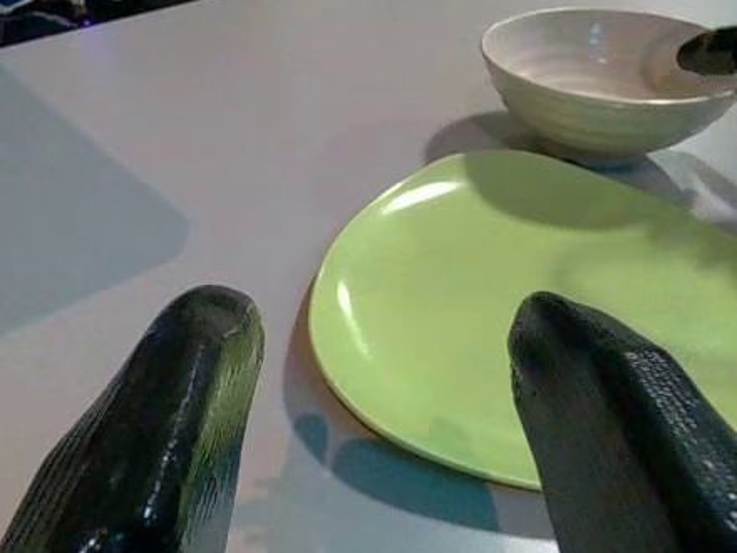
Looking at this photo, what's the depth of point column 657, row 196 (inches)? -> 15.6 in.
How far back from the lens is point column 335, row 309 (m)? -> 0.294 m.
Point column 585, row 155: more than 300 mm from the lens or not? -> Yes.
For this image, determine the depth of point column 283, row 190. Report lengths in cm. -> 39.0 cm.
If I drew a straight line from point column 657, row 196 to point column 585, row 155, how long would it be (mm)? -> 46 mm.
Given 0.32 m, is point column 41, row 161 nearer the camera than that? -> No.
